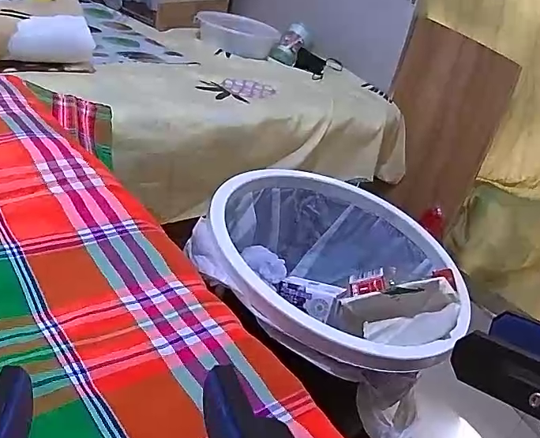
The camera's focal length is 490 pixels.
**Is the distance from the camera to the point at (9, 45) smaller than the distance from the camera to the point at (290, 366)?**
no

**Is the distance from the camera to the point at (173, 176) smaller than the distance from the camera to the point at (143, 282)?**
no

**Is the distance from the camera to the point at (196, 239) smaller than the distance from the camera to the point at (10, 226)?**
no

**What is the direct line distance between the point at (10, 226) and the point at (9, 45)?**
58.5 cm

